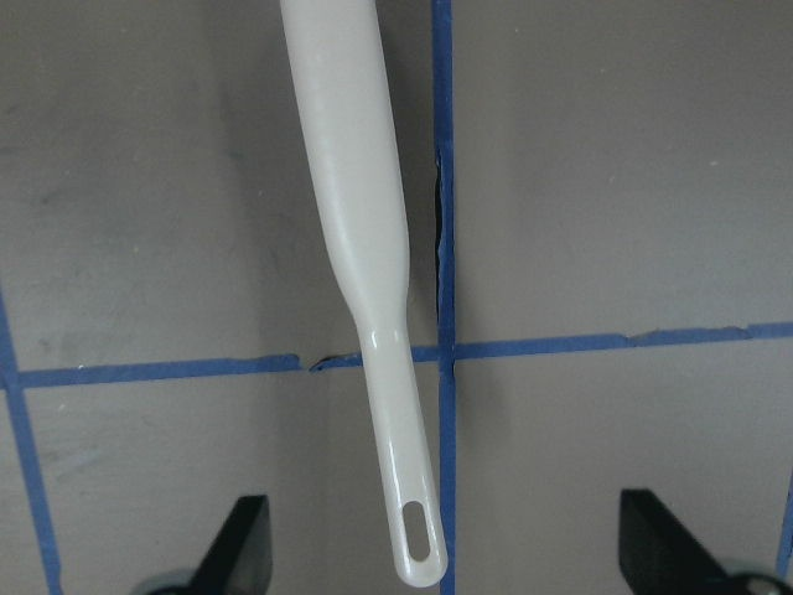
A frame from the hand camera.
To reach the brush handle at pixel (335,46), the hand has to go left.
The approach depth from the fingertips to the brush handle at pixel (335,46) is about 3.5 inches.
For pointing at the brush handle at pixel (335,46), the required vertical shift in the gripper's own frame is up.
